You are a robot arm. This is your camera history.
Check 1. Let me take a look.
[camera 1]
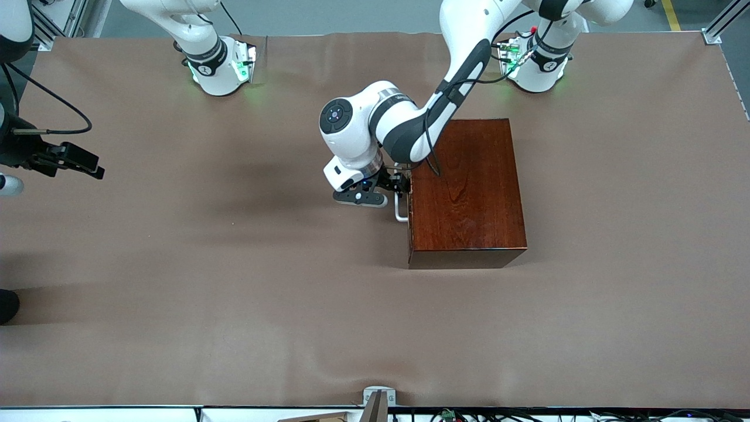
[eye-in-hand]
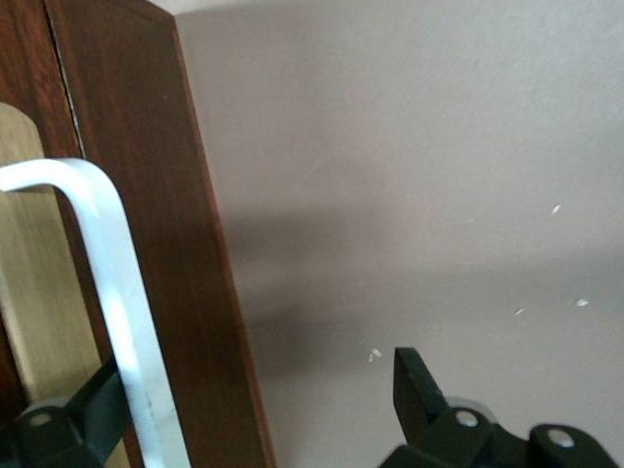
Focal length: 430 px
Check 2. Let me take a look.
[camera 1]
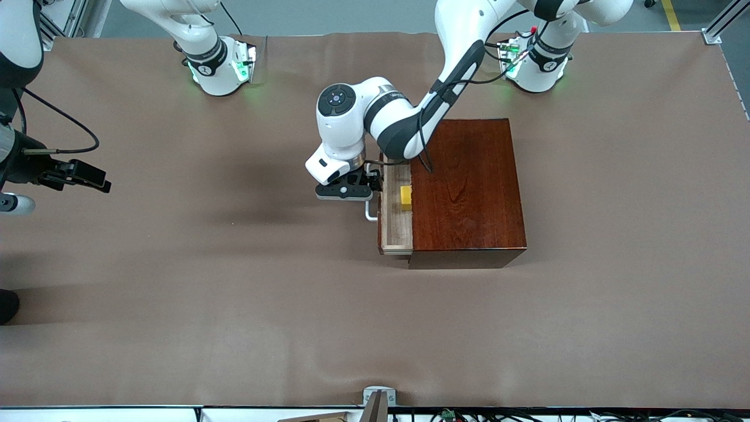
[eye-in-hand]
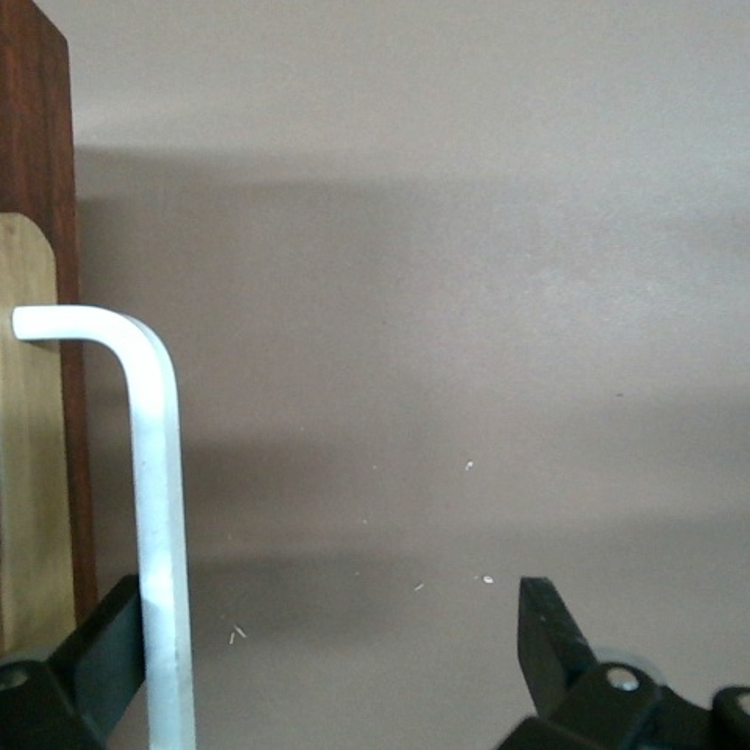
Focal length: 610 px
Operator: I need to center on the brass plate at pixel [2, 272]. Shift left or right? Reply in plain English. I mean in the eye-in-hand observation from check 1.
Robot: Left, I think.
